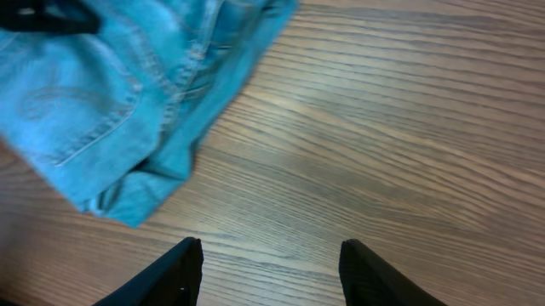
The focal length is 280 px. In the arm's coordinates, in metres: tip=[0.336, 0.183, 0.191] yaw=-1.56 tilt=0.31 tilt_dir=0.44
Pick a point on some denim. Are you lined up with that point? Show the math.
Denim: pixel (116, 96)
Where the gripper would land: (296, 157)
Gap right in the picture ≈ -0.199 m
Gap up in the picture ≈ 0.064 m
Picture right, in the arm's axes = (cos(yaw), sin(yaw)) = (cos(-1.56), sin(-1.56)) = (0.011, -1.000)
Picture up, in the arm's axes = (-sin(yaw), cos(yaw)) = (1.000, 0.011)
Move = gap right × picture right + gap up × picture up = -0.199 × (0.011, -1.000) + 0.064 × (1.000, 0.011) = (0.062, 0.200) m
Goal = tip + move = (0.336, 0.183) + (0.062, 0.200) = (0.398, 0.383) m
Distance to move = √(0.062² + 0.200²) = 0.209 m
Lined up (within 0.02 m)? 0.209 ≥ 0.02, so no
